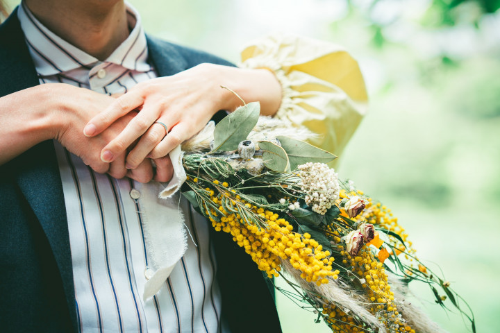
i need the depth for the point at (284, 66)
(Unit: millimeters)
537 millimeters
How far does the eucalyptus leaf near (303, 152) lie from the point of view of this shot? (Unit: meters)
0.380 meters
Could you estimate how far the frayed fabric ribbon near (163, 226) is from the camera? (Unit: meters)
0.414 meters
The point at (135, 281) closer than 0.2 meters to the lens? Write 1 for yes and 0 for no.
0
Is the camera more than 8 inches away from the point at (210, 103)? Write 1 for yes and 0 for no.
1
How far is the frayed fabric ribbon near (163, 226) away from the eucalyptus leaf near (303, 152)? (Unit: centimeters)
16.9 centimeters
